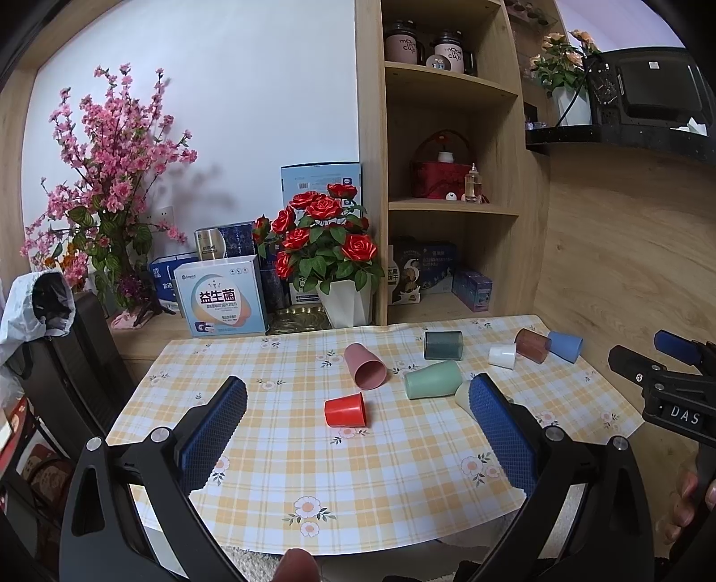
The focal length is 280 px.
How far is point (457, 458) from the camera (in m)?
0.385
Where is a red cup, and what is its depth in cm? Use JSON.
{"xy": [347, 411], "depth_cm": 44.5}
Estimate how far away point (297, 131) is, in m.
0.860
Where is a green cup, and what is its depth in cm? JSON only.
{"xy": [441, 378], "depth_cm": 50.4}
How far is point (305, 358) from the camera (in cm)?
67.2
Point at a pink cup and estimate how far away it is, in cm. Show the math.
Pixel: (369, 372)
Opposite edges: (345, 349), (380, 384)
Size in the image = √((380 - 345)² + (384 - 349)²) = 49 px
True size ≈ 11.3 cm
Distance from the camera = focal length × true size / size in the image = 280 × 11.3 / 49 = 64.6 cm
